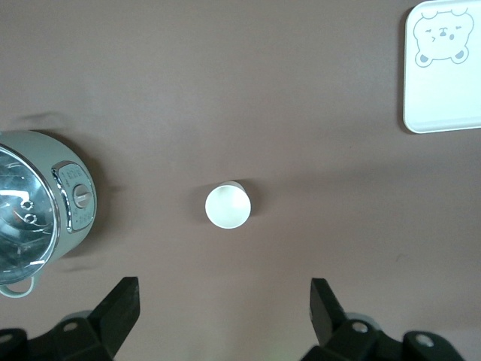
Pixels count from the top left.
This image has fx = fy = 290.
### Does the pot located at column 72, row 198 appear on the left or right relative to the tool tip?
Left.

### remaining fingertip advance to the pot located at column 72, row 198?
Approx. 31.5 centimeters.

